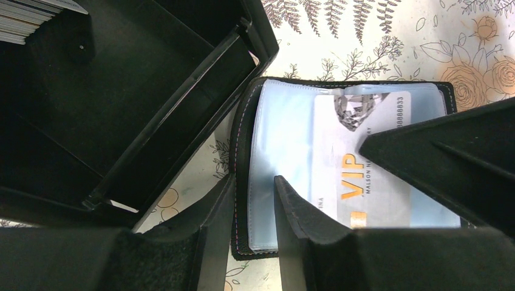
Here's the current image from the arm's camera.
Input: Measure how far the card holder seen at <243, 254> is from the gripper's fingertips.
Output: around 4.1 centimetres
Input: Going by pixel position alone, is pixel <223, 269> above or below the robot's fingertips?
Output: below
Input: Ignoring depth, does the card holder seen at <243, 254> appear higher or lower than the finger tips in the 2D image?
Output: lower
